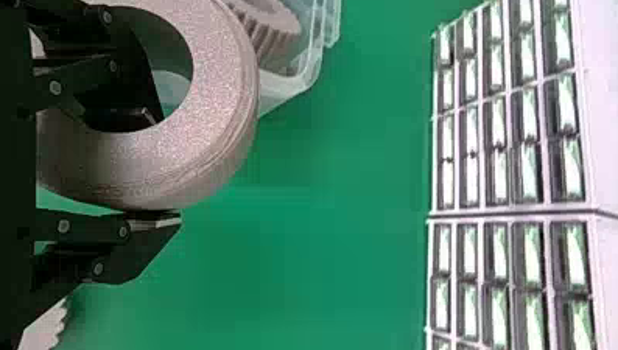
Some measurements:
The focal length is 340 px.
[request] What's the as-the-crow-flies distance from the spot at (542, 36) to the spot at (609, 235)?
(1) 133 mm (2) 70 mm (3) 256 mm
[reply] (3)
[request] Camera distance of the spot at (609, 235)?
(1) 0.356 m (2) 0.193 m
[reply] (1)
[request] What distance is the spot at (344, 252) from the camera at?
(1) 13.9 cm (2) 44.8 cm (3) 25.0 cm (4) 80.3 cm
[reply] (2)
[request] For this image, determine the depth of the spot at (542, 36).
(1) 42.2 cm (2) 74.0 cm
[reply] (1)
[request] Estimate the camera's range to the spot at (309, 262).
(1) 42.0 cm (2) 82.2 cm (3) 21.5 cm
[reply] (1)
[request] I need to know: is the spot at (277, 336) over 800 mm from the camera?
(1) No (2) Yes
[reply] (1)
